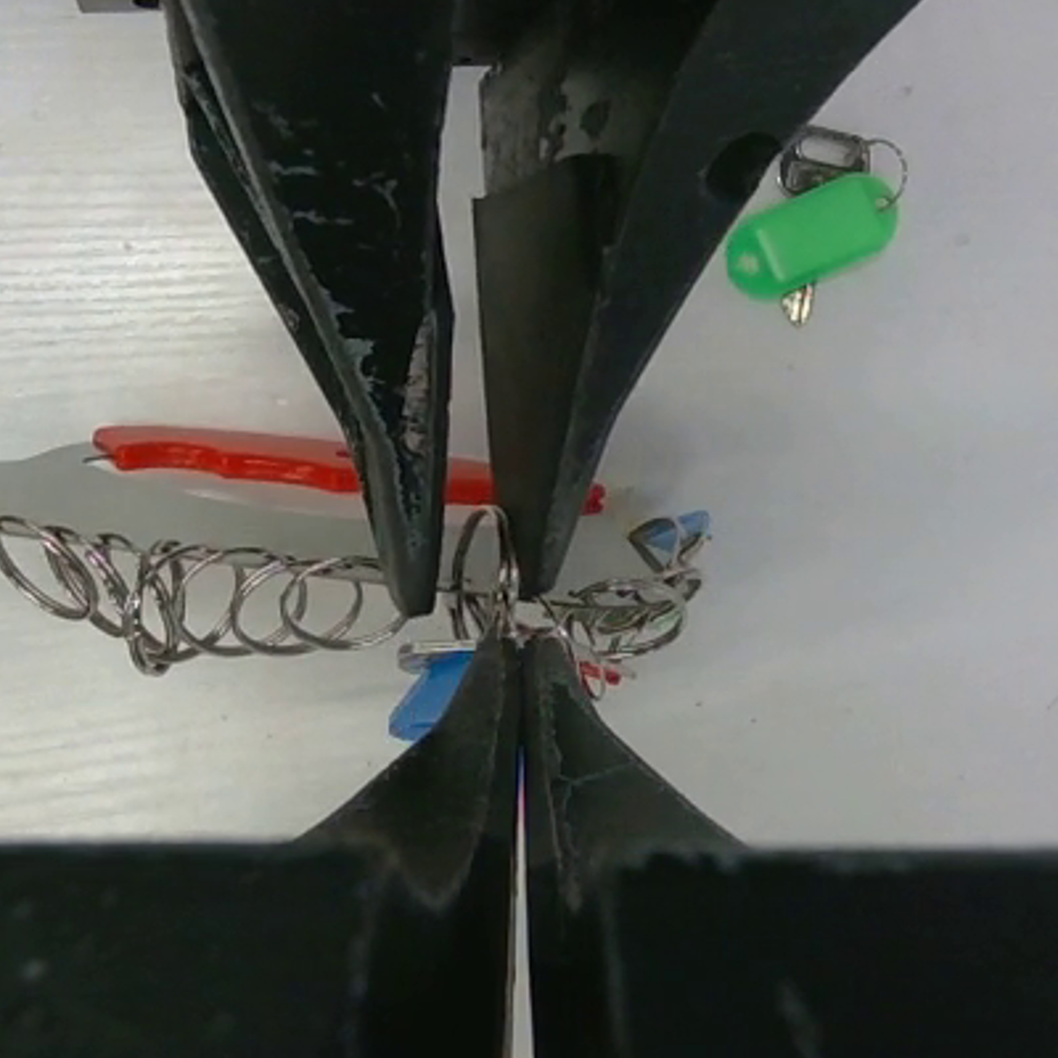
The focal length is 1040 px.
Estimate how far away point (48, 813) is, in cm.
24.4
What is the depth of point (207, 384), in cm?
24.8
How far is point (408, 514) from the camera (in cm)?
13.5
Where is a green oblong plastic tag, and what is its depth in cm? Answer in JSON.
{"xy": [805, 239], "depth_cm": 26.6}
